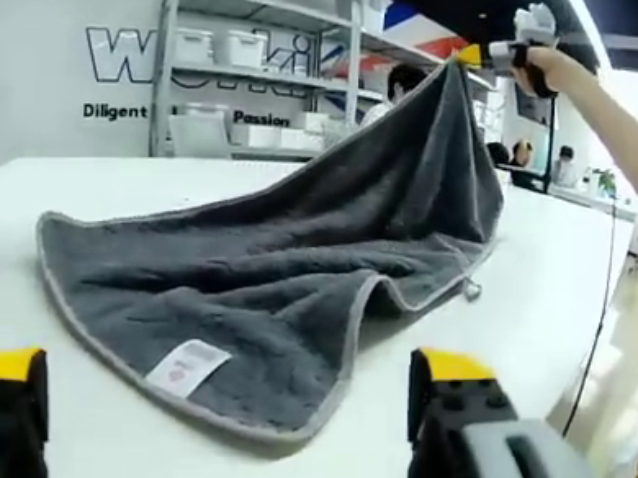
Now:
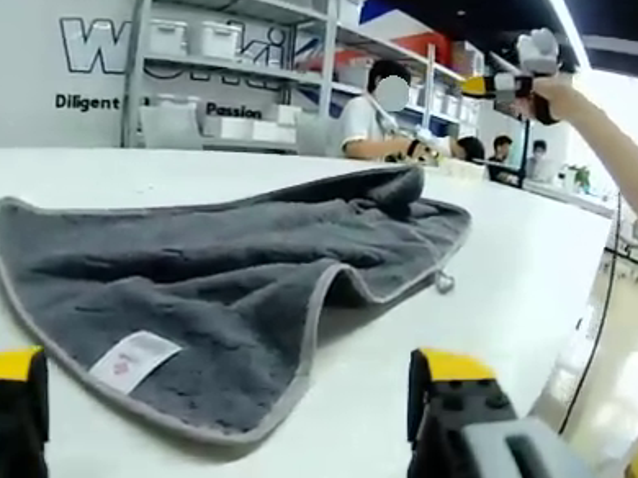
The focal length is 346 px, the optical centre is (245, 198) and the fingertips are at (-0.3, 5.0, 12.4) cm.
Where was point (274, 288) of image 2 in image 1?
[316, 298]
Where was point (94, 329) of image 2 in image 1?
[147, 338]
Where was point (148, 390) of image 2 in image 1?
[204, 395]
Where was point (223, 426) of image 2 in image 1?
[274, 425]
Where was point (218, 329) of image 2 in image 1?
[265, 337]
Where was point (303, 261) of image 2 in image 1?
[342, 271]
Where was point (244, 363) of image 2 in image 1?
[291, 368]
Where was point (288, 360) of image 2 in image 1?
[331, 364]
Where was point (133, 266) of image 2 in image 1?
[181, 277]
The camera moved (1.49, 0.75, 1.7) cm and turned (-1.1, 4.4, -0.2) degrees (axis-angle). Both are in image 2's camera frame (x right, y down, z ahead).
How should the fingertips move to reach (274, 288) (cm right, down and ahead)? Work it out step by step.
In image 1: (316, 298)
Lens distortion: too large to triangulate
Depth by eye ~ 23.6 cm
Right of the camera ~ 2.0 cm
Down from the camera ~ 6.4 cm
From the fingertips = (right, down, depth) - fingertips = (2.0, 6.4, 23.6) - (-0.3, 5.0, 12.4) = (2.3, 1.4, 11.2) cm
Would closing now pinch that exact spot? no
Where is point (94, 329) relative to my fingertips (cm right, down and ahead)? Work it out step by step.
In image 1: (147, 338)
Lens distortion: too large to triangulate
Depth by eye ~ 20.1 cm
Right of the camera ~ -10.0 cm
Down from the camera ~ 8.7 cm
From the fingertips = (right, down, depth) - fingertips = (-10.0, 8.7, 20.1) - (-0.3, 5.0, 12.4) = (-9.7, 3.7, 7.7) cm
Would closing now pinch that exact spot? no
